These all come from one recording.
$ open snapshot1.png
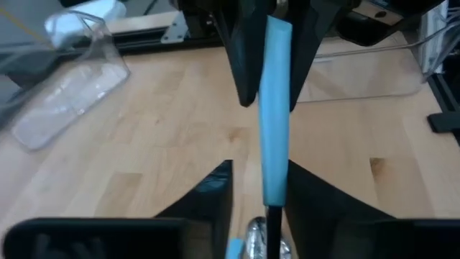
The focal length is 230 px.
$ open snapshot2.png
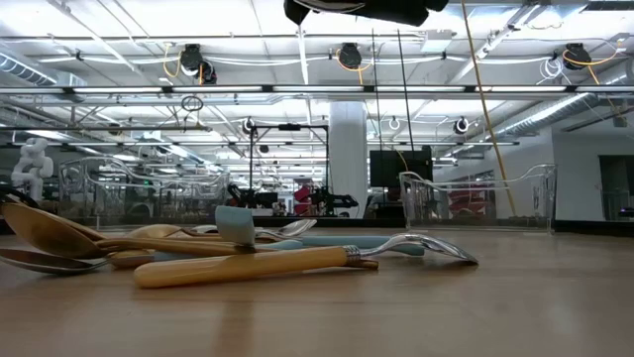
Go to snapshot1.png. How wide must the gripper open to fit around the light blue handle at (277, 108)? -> 1.3 cm
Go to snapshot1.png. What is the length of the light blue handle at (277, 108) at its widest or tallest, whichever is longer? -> 8.3 cm
